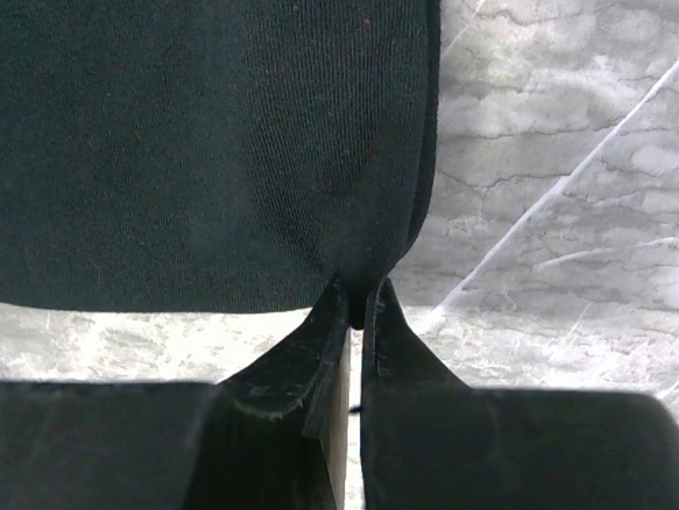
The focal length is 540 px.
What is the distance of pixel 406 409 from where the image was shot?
33mm

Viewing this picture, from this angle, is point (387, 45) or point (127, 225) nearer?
point (387, 45)

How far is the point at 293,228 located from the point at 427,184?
0.036 m

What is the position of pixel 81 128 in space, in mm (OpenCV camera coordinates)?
(-64, -32, 137)

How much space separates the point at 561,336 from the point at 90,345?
0.514 ft

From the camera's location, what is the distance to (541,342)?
0.509ft

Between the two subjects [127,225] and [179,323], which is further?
[179,323]

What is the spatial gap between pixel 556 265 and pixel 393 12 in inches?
3.00

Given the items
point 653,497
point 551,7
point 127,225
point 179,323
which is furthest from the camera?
point 179,323

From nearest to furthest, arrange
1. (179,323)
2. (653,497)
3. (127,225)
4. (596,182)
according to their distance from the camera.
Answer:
1. (653,497)
2. (596,182)
3. (127,225)
4. (179,323)

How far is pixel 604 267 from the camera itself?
134 millimetres

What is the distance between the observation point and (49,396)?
0.116ft

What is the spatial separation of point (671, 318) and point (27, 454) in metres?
0.153

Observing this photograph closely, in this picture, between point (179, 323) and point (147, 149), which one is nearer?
point (147, 149)

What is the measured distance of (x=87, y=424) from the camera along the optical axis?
0.112 ft

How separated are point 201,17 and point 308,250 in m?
0.061

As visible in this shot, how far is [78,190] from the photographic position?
0.148 m

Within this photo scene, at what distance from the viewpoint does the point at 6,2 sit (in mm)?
118

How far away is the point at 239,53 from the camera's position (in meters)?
0.114

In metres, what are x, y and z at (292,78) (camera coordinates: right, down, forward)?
(-0.010, -0.038, 0.113)

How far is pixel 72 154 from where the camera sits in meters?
0.142

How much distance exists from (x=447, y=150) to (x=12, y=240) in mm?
128

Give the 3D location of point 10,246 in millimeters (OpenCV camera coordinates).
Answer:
(-96, -3, 164)
